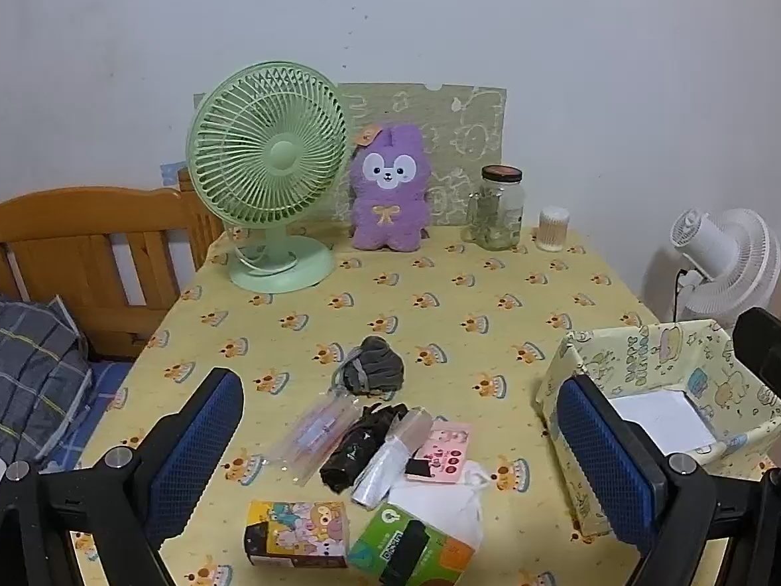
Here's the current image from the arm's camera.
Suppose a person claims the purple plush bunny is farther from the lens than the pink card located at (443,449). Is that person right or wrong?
right
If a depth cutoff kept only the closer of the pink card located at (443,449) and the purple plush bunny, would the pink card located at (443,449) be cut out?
no
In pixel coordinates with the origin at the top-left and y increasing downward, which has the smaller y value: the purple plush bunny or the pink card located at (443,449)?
the purple plush bunny
